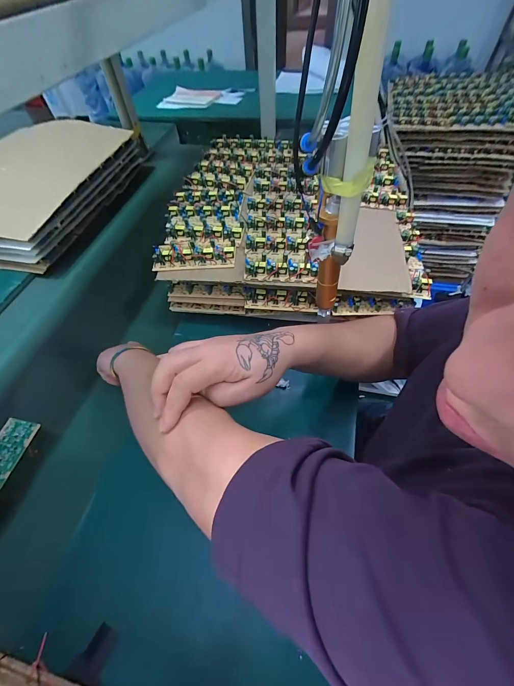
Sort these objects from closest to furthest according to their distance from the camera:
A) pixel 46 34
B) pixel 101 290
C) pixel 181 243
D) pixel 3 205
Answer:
pixel 46 34, pixel 181 243, pixel 101 290, pixel 3 205

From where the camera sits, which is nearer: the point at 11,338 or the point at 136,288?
the point at 11,338

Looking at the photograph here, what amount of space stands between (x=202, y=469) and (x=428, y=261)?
1222 mm

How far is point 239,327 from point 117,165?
66.8 cm

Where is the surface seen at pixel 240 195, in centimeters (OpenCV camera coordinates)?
(-3.3, -29.4, 56.8)

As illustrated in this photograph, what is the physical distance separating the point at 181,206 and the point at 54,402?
457 mm

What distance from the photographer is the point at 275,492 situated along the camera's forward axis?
0.538 feet

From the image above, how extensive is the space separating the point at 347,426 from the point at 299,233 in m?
0.339

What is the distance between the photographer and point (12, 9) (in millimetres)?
199

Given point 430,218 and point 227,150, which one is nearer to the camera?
point 227,150

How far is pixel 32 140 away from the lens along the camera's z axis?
2.417 ft

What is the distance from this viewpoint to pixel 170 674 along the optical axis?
291 millimetres

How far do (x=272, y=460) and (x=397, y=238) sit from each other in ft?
1.862

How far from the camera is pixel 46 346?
55.7cm

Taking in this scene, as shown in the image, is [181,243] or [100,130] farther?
[100,130]

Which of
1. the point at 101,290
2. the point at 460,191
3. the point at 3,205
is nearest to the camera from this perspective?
the point at 101,290

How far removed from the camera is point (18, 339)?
0.542 meters

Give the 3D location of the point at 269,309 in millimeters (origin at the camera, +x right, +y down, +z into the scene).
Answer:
(21, -57, 483)

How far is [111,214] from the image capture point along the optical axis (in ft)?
2.641

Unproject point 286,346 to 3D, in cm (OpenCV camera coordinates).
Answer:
(3.1, 0.3, 29.2)

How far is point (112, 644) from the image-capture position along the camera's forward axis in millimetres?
302

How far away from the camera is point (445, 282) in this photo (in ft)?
3.753

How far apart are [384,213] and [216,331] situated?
0.397 meters
